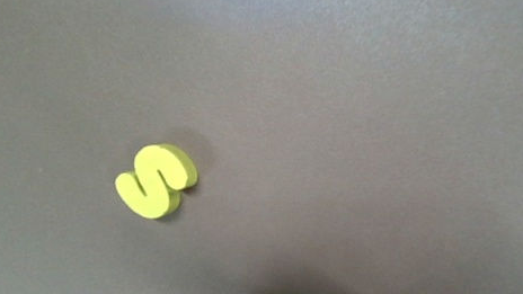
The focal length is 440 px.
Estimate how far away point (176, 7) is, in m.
0.139
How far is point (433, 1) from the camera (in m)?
0.126
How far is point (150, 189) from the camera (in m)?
0.142
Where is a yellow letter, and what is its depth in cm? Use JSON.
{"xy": [149, 189], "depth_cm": 14.2}
